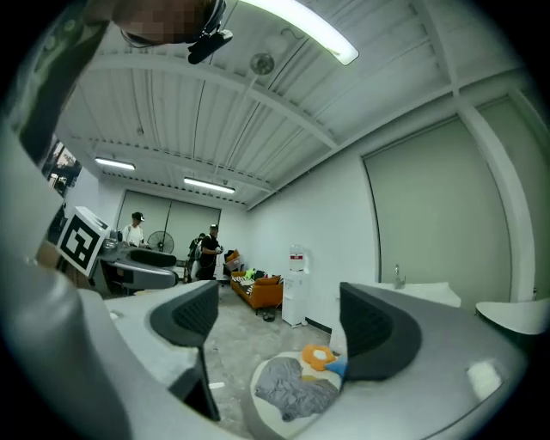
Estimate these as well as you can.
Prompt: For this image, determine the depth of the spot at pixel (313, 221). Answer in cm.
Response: 212.5

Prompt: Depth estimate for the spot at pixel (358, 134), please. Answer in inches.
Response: 54.4

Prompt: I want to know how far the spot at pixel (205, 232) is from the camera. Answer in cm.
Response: 382.8

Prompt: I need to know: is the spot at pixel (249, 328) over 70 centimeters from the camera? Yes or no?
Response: yes

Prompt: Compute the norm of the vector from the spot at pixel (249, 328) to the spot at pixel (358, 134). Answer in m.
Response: 3.069

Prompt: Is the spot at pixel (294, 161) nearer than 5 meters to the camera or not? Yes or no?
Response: yes

